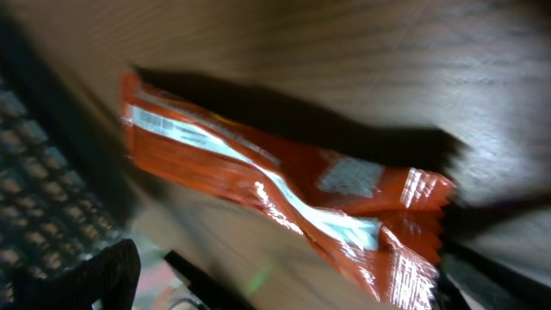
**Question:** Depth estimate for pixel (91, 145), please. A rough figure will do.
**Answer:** 38cm

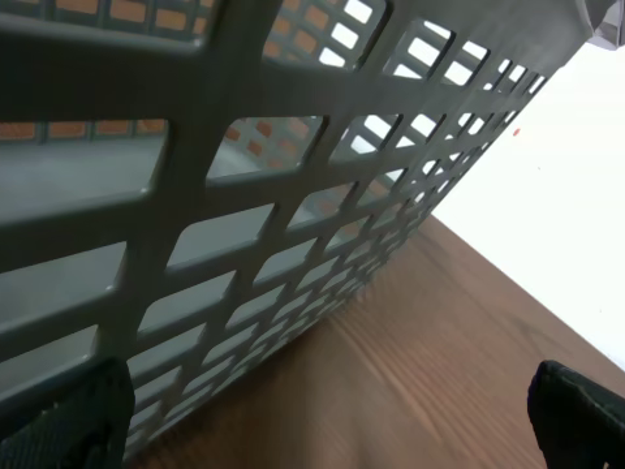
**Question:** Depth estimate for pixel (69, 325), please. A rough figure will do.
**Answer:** 8cm

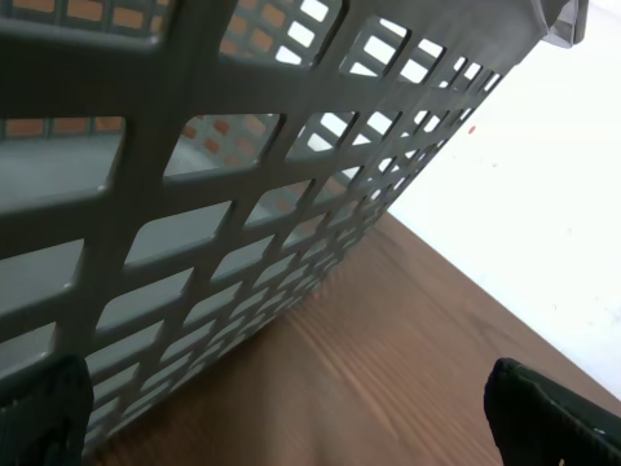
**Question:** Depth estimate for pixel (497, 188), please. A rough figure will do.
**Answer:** 58cm

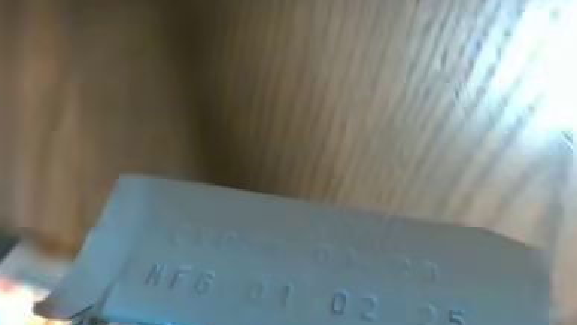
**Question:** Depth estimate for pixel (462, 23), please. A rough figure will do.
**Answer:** 16cm

